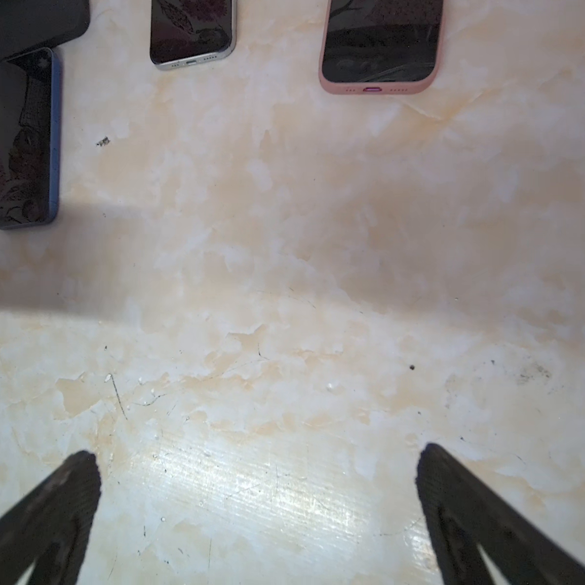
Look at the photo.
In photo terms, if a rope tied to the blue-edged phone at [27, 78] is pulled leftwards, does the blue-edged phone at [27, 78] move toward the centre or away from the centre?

Away from the centre

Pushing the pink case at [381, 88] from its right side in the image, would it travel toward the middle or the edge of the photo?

The middle

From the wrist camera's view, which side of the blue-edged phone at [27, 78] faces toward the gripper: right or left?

Right

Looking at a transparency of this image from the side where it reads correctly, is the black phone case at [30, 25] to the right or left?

Left

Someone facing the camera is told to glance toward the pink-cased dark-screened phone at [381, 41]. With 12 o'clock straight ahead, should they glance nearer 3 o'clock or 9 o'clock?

9 o'clock

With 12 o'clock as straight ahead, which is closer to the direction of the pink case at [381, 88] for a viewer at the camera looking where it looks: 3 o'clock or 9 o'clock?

3 o'clock

